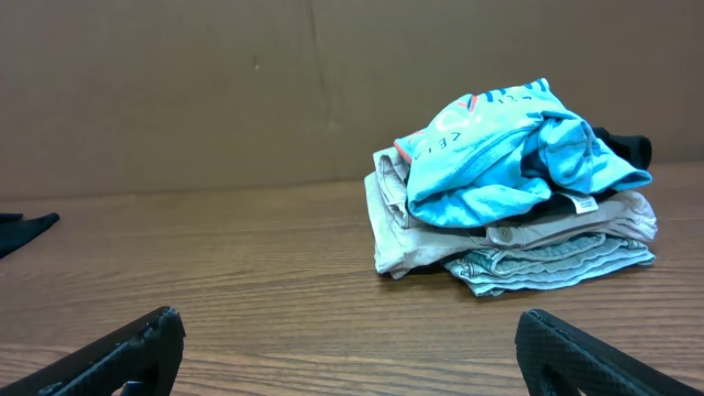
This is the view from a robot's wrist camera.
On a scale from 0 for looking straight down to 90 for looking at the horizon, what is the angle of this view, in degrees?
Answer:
Approximately 64°.
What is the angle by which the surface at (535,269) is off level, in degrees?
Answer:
Approximately 60°.
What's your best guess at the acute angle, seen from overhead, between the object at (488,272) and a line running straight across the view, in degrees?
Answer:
Approximately 5°.
